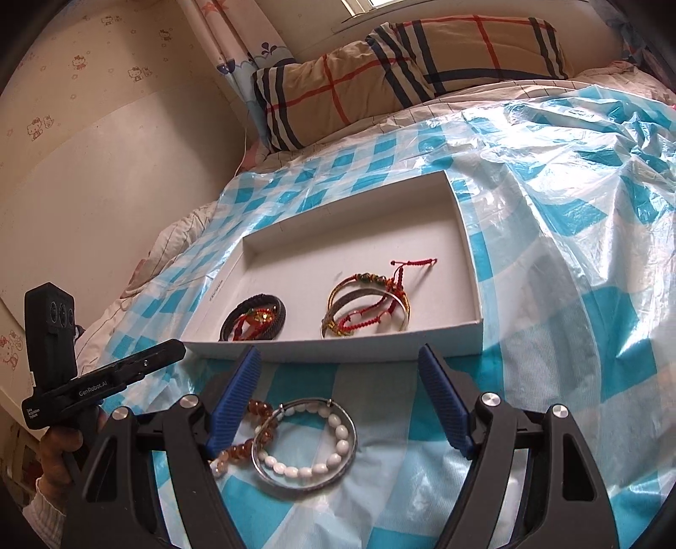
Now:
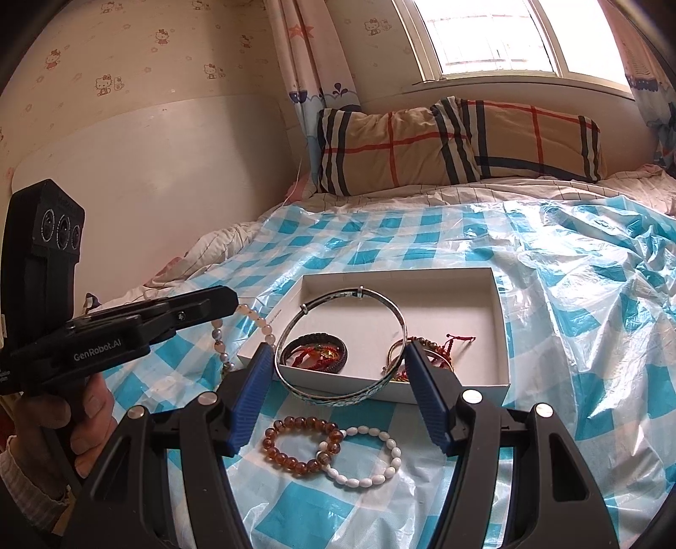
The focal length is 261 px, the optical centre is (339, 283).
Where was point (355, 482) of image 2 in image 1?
[293, 471]
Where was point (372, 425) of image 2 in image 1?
[312, 397]
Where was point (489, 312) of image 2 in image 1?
[452, 225]
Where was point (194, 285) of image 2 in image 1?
[159, 282]
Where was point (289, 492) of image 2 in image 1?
[228, 489]
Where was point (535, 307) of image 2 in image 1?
[511, 206]
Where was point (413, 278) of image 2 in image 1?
[354, 205]
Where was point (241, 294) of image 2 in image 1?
[194, 277]
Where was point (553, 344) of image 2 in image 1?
[543, 249]
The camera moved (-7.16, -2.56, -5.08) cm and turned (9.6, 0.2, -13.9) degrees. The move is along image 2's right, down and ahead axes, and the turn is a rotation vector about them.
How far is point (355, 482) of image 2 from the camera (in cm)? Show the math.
Match in image 1: (293, 471)
Lens distortion: too large to triangulate
Depth by eye ~ 15.7 cm
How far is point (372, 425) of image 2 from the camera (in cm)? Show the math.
Match in image 1: (312, 397)
Lens distortion: too large to triangulate
Depth by eye ~ 20.6 cm
